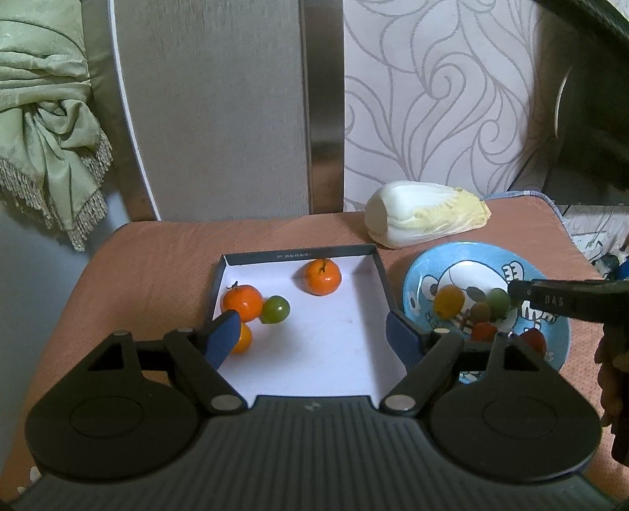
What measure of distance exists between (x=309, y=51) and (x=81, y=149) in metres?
0.369

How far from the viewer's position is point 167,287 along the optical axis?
1.081 ft

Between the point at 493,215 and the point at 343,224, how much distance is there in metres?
0.269

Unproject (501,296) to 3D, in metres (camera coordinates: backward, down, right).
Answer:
(-0.263, 0.052, 0.198)

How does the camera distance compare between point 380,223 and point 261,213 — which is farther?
point 261,213

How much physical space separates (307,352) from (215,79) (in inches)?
14.41

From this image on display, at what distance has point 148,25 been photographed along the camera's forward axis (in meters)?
0.274

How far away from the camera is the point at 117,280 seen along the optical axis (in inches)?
13.34

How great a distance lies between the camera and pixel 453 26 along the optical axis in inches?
13.72

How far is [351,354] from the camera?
10.02 inches

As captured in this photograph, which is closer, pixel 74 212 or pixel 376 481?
pixel 376 481

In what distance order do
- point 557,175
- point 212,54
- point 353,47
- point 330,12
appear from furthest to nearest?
point 557,175
point 353,47
point 212,54
point 330,12

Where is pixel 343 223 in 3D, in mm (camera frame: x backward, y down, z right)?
(-417, -33, 41)

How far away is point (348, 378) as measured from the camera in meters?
0.236

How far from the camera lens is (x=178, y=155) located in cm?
41.1

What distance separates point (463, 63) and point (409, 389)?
1.765ft

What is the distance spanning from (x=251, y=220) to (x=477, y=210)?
333 mm

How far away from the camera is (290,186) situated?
1.530ft

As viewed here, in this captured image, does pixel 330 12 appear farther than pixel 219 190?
No

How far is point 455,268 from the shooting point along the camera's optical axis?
323 mm

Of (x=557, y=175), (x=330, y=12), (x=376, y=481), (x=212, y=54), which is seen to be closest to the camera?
(x=376, y=481)

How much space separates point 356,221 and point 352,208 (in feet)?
0.482

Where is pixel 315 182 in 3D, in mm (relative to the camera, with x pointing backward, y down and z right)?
(-457, -102, 2)
